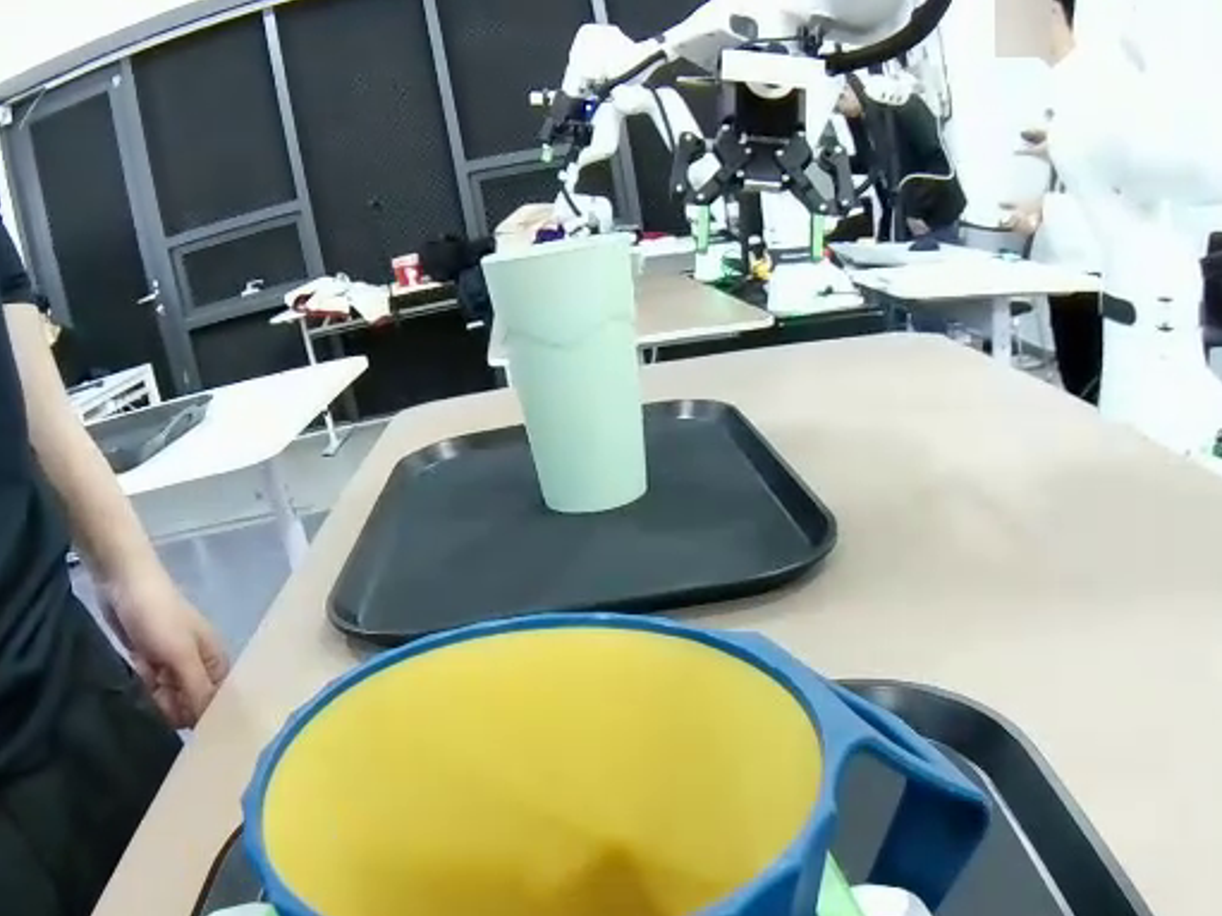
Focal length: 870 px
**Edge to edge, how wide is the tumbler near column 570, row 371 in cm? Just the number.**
7.7

